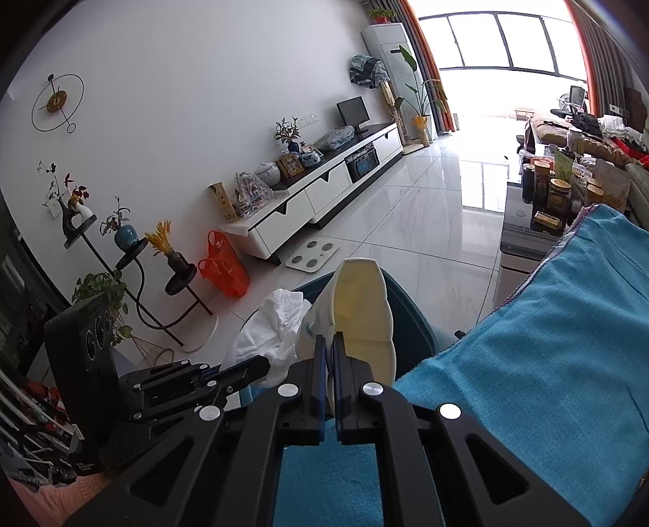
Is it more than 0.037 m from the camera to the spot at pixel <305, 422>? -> Yes.
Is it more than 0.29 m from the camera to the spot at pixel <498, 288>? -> Yes.
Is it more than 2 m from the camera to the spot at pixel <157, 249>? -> No.
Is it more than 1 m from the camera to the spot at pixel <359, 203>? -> Yes.
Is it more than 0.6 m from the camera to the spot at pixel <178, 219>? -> Yes.
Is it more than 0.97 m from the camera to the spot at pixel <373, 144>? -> Yes.
